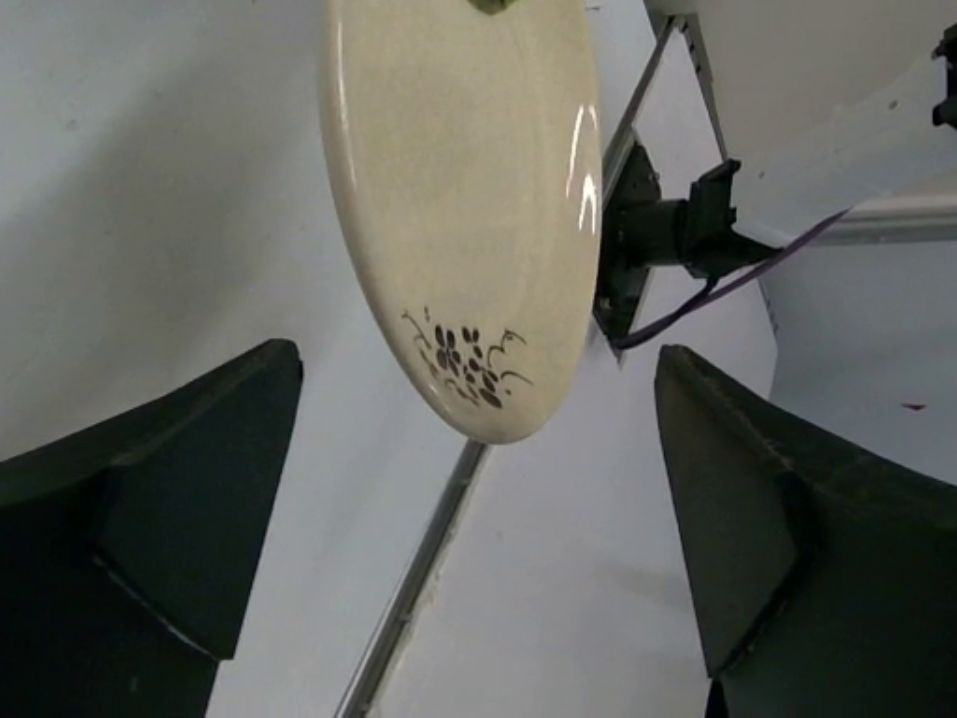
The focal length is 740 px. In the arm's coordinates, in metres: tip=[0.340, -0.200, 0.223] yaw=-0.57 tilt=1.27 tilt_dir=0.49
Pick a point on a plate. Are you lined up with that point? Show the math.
Plate: at (458, 139)
Spot straight below the gripper: (428, 358)
Error right in the picture: about 0.028 m
Error up in the picture: about 0.057 m
Picture right, in the arm's axes = (cos(yaw), sin(yaw)) = (cos(-0.57), sin(-0.57)) = (0.842, -0.540)
Picture up, in the arm's axes = (-sin(yaw), cos(yaw)) = (0.540, 0.842)
Move = error right * picture right + error up * picture up = 0.028 * (0.842, -0.540) + 0.057 * (0.540, 0.842) = (0.054, 0.033) m
New position = tip + move = (0.340, -0.200) + (0.054, 0.033) = (0.394, -0.167) m
Length of the move = sqrt(0.054^2 + 0.033^2) = 0.063 m
Lined up (within 0.02 m)? 0.063 >= 0.02, so no
